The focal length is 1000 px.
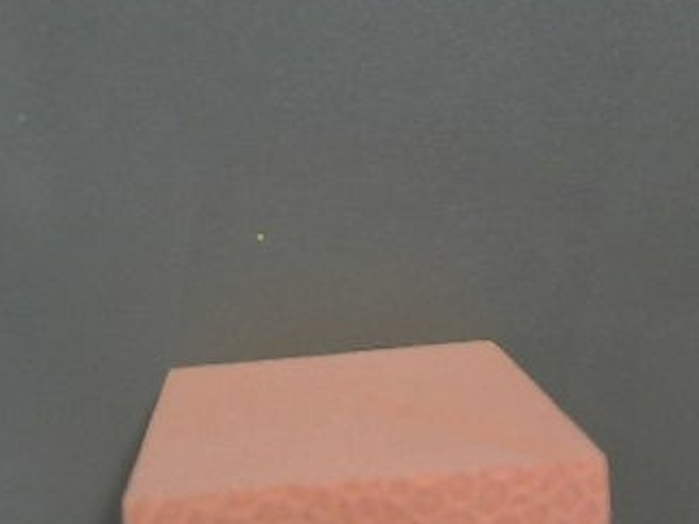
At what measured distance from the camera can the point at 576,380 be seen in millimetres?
194

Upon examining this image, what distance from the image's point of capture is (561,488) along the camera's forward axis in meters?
0.123

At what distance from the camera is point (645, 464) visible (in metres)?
0.198

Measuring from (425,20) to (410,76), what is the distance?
0.011 meters

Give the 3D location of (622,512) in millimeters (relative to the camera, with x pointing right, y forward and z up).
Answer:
(52, 199, -47)

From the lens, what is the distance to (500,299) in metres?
0.191

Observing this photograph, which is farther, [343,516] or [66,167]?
[66,167]

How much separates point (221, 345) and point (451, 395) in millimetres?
51

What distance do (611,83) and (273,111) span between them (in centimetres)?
6.3

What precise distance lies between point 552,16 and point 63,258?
10.1cm

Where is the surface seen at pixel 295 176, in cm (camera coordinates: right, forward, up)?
(-1.0, 18.4, 1.6)

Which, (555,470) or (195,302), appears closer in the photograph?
(555,470)

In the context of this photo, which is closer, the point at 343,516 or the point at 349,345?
the point at 343,516

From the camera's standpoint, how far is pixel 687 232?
191mm

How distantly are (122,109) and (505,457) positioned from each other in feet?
0.316

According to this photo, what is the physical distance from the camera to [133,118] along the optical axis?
0.180 meters

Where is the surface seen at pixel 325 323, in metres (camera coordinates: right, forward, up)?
(-0.005, 0.189, -0.011)

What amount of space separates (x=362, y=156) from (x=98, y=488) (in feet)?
0.261

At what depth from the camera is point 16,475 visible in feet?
0.616

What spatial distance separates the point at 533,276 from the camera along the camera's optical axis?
0.190 m

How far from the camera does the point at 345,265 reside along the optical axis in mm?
187
